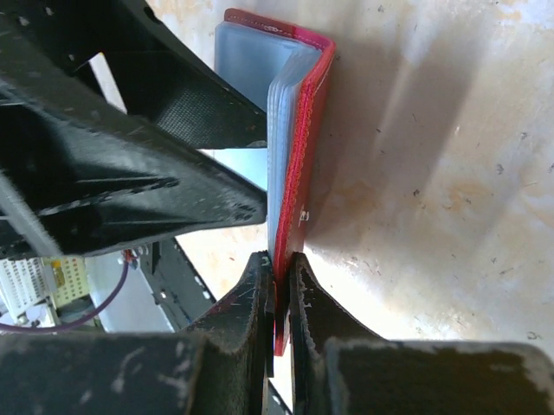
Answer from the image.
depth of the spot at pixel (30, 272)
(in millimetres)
837 millimetres
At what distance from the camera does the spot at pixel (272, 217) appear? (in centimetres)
12.2 centimetres
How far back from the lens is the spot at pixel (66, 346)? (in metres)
0.034 metres
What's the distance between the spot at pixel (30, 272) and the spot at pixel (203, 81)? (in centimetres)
86.4 centimetres
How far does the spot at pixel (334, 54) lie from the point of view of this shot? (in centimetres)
15.3 centimetres
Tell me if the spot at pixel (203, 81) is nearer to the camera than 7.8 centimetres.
no
